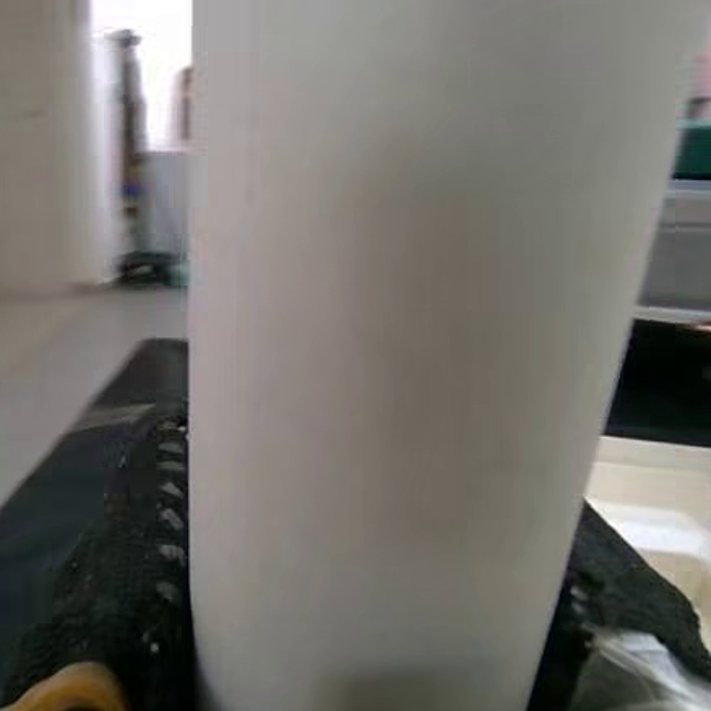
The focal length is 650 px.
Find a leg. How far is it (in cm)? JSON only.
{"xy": [422, 372], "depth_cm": 5.0}
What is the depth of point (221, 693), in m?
0.059
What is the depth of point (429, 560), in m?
0.051
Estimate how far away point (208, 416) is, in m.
0.055
